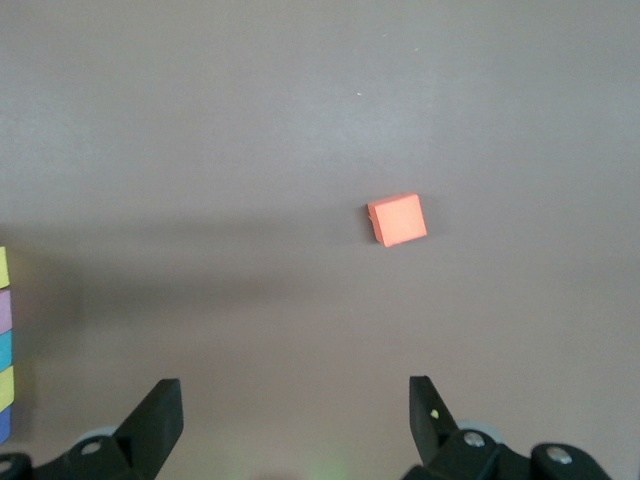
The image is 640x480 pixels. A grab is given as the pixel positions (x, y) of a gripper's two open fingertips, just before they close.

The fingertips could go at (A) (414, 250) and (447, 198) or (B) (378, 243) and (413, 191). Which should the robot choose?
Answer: B

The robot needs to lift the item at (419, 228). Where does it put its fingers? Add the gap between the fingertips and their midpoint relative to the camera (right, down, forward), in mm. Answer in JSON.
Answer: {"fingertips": [[388, 188], [402, 246]], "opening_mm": 87, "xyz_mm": [106, -34, 562]}

